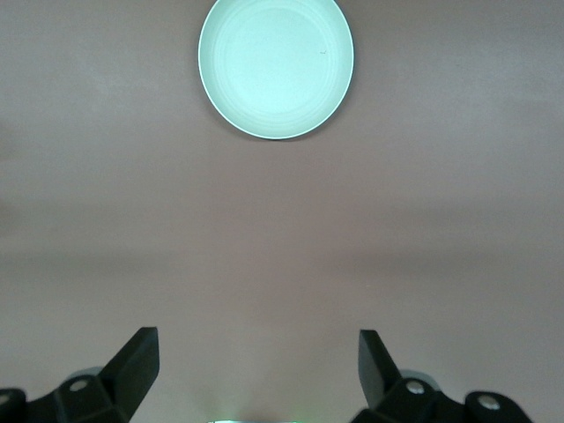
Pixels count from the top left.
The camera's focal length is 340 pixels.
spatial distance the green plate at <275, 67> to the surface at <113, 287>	462 millimeters
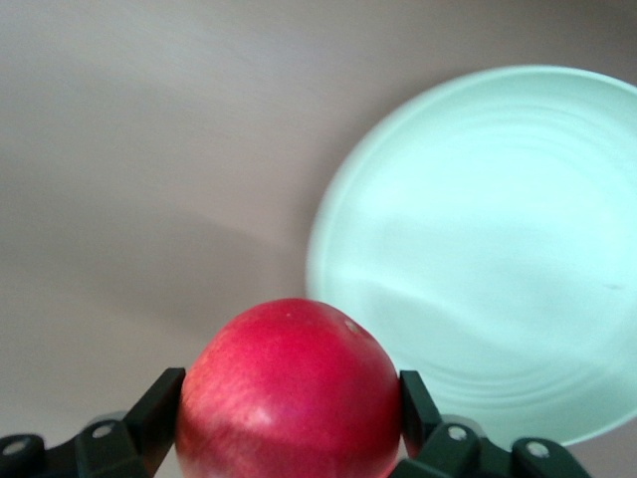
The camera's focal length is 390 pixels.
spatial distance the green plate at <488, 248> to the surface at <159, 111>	218 millimeters
